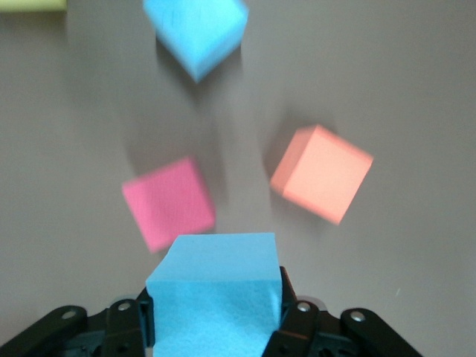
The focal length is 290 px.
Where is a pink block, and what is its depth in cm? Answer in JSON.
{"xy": [321, 171], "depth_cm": 24.7}
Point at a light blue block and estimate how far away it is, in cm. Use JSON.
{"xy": [216, 286], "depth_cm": 11.5}
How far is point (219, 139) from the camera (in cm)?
29.5
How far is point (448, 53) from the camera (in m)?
0.31
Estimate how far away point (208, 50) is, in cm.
23.5
